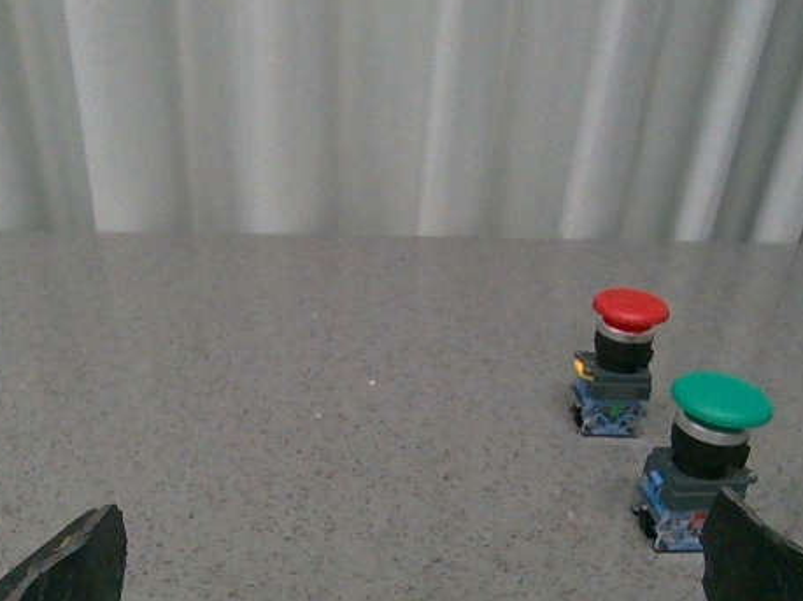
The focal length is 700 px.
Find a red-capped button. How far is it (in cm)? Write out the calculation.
Location: (632, 311)
Edge pixels: (592, 307), (669, 315)
Apparent span = √((669 - 592)² + (315 - 307)²) = 77 px
True span ≈ 3.7 cm
Distance = focal length × true span / apparent span = 700 × 3.7 / 77 = 33.6 cm
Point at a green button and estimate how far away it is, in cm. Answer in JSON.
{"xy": [717, 400], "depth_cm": 28.0}
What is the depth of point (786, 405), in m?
0.42
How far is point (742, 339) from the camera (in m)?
0.50
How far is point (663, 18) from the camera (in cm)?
61.1
